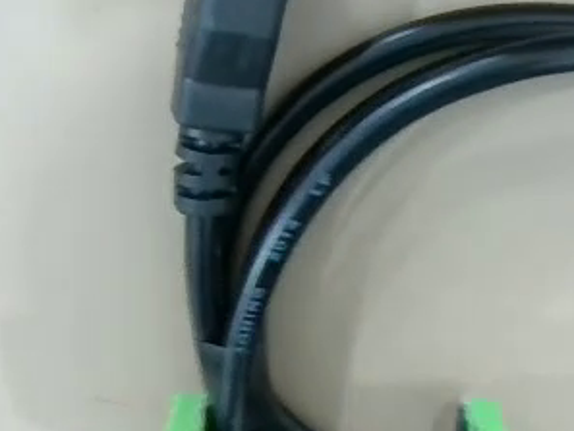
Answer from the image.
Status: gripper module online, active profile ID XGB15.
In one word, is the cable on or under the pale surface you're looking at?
On
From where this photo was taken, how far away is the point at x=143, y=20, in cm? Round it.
13
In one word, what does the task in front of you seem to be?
Grasping
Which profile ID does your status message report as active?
XGB15
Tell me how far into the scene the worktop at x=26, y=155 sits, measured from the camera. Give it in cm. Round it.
14
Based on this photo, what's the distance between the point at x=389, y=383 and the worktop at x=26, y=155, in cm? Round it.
9
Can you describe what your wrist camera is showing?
I see a looped black cable with a black connector lying on a pale surface, with green-tipped gripper fingers at the bottom edge.
